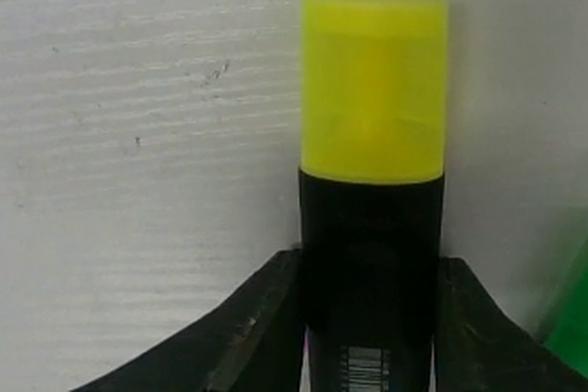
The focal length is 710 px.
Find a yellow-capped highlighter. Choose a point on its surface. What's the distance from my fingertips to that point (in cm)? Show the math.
Where the fingertips would meet: pixel (367, 269), depth ≈ 14.9 cm
Yellow-capped highlighter: pixel (374, 46), depth ≈ 11.9 cm
Ahead = object depth - fingertip depth = 11.9 - 14.9 = -3.0 cm
Right of the fingertips ≈ 0.2 cm
Down from the fingertips ≈ -4.1 cm
Distance = √(ahead² + right² + down²) = √((-3.0)² + 0.2² + (-4.1)²) = 5.1 cm
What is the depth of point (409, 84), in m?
0.12
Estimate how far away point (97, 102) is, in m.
0.14
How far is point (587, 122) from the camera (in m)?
0.14
